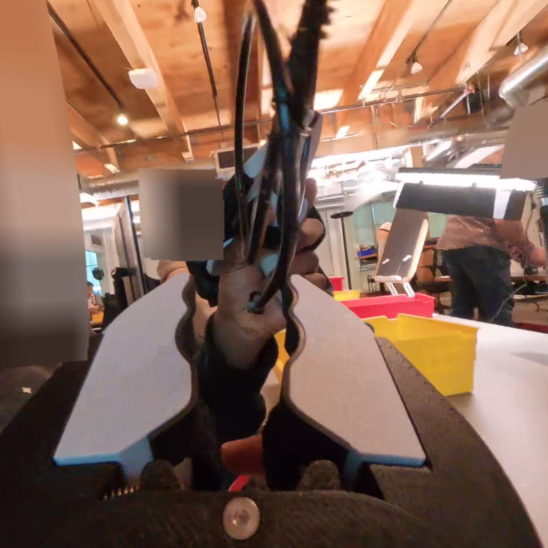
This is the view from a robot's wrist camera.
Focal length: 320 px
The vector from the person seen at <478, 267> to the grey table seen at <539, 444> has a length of 2.03 meters.
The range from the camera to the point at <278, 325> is 0.26 meters.
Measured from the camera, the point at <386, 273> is 1.36 meters away.
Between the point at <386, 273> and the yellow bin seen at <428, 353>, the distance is 0.90 meters.
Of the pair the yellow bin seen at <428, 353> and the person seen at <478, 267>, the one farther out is the person.
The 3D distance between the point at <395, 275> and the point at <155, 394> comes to 1.29 meters.
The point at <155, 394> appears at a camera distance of 0.07 meters.
